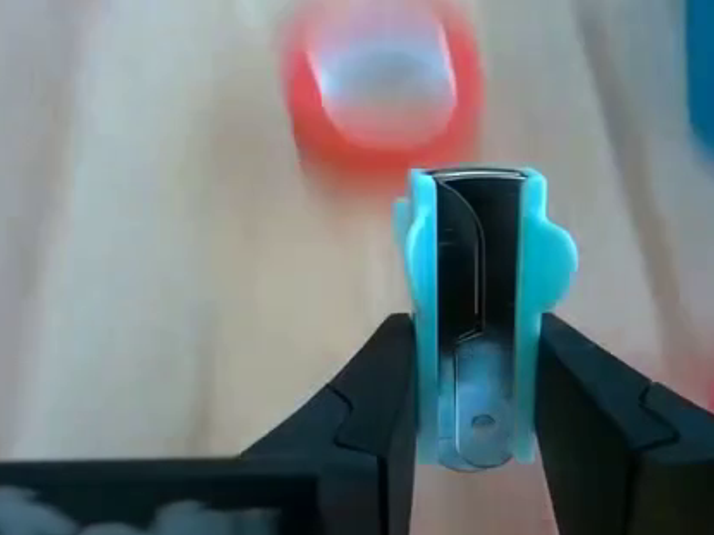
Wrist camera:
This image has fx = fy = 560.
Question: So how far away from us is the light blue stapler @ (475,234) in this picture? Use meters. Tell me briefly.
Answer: Roughly 0.091 m from the viewpoint.

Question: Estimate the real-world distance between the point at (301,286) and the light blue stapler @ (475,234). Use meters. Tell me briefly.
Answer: Around 0.090 m, point to point.

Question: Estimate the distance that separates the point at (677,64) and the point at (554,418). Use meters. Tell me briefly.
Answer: Just about 0.180 m.

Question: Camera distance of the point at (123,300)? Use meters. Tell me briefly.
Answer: Depth: 0.174 m.

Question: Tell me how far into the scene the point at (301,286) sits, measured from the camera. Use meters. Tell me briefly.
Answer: Somewhere near 0.173 m.

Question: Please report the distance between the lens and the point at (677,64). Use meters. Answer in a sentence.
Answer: It's roughly 0.199 m from the lens.

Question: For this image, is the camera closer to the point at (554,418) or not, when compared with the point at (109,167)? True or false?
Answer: True.

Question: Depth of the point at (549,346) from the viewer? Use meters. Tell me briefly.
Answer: Looks like 0.086 m.

